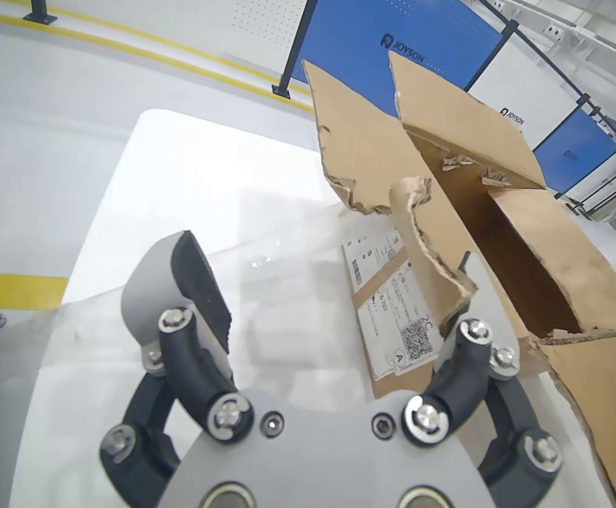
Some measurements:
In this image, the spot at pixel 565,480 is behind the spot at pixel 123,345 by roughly 3.1 in.
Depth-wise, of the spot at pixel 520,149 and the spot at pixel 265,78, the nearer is the spot at pixel 520,149.
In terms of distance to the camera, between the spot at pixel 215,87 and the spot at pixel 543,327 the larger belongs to the spot at pixel 215,87.
